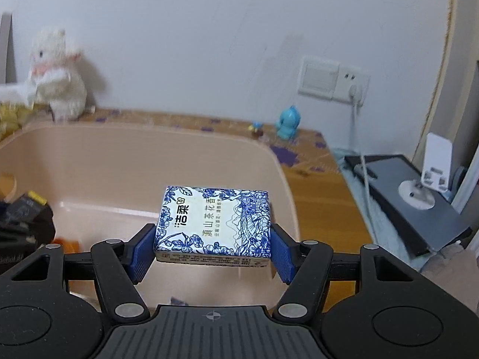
What's the grasp width for the blue-and-white patterned tissue pack? I need it in inches. A rough figure will do.
2
What is the distance between the blue figurine at (289, 123) and the blue-and-white patterned tissue pack at (215, 225), measured point to point? I need it in inches. A rough figure will do.
18
Which is closer: the black box, the tub?
black box
Which object lies further away from the lens, the blue-and-white patterned tissue pack or the white phone stand?
white phone stand
